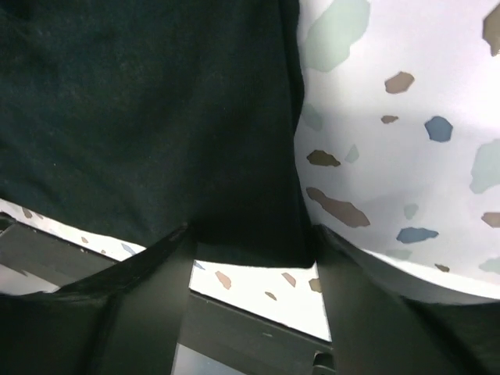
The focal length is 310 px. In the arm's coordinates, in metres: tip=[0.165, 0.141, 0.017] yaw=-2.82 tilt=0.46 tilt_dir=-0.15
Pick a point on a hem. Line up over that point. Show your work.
Hem: pixel (250, 235)
Spot straight below the gripper: (256, 224)
Gap right in the picture ≈ -0.004 m
Gap up in the picture ≈ -0.009 m
Picture right, in the arm's axes = (cos(yaw), sin(yaw)) = (cos(-2.82), sin(-2.82)) = (-0.949, -0.316)
Picture up, in the arm's axes = (-sin(yaw), cos(yaw)) = (0.316, -0.949)
Move = gap right · picture right + gap up · picture up = -0.004 · (-0.949, -0.316) + (-0.009) · (0.316, -0.949) = (0.001, 0.010) m
Goal = tip + move = (0.165, 0.141) + (0.001, 0.010) = (0.166, 0.151) m
Distance to move = √(0.001² + 0.010²) = 0.010 m
Lined up before the move (within 0.02 m)? 0.010 < 0.02, so yes
